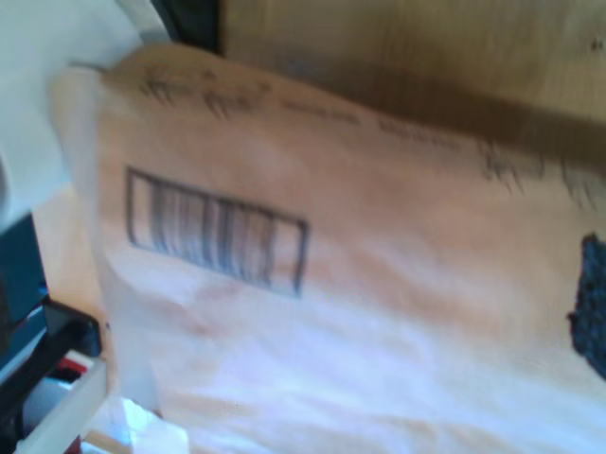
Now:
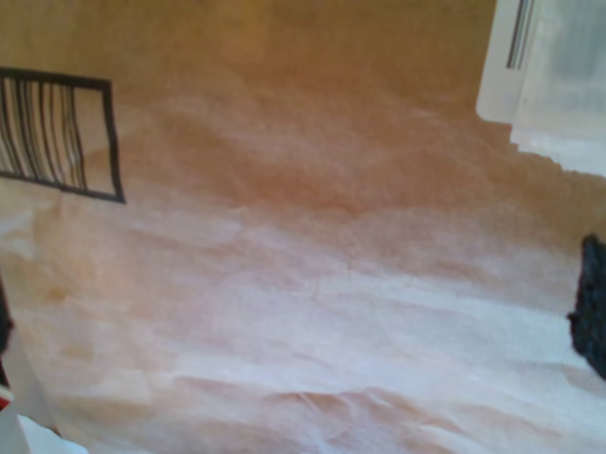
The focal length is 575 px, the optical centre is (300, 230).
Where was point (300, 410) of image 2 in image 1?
[399, 430]
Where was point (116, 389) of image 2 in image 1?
[229, 393]
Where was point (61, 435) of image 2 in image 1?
[162, 417]
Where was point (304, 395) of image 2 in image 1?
[404, 420]
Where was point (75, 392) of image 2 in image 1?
[188, 390]
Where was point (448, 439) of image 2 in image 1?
out of view
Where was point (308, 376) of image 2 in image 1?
[412, 408]
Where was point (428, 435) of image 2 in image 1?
out of view
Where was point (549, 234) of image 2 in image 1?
out of view
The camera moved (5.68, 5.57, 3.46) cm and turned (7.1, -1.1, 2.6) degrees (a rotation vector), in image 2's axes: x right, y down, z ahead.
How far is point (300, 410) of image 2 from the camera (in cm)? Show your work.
Match in image 1: (399, 430)
Lens distortion: small
Without the rotation = (399, 430) rotated by (-7.1, 1.1, -2.6) degrees = (427, 509)
Disparity in x = 427 − 300 = 127 px
Pixels from centre = 427 − 300 = 127 px
Depth = (focal length × move right − pixels from centre × move ahead) ÷ disparity = (575 × 5.68 − 127 × 3.46) ÷ 127 = (3266 − 439.42) ÷ 127 = 2826.58 ÷ 127 = 22.3 cm
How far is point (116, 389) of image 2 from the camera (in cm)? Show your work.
Match in image 1: (229, 393)
Lens distortion: small
Without the rotation = (229, 393) rotated by (-7.1, 1.1, -2.6) degrees = (247, 476)
Disparity in x = 247 − 116 = 131 px
Pixels from centre = 247 − 300 = -53 px
Depth = (focal length × move right − pixels from centre × move ahead) ÷ disparity = (575 × 5.68 − (-53) × 3.46) ÷ 131 = (3266 − (-183.38)) ÷ 131 = 3449.38 ÷ 131 = 26.3 cm
